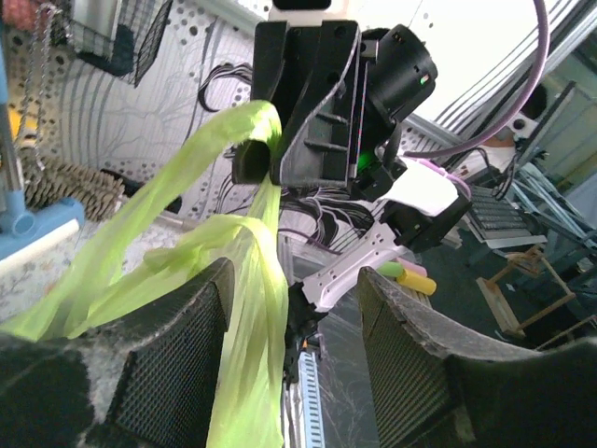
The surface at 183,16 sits 646 millimetres from the camera.
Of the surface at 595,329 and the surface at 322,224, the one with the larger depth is the surface at 595,329.
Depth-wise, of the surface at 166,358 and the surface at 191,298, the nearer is the surface at 166,358.
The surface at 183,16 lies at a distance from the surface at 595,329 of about 2841 millimetres.
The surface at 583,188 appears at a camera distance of 2599 millimetres.
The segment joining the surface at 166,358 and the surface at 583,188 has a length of 3298 millimetres.
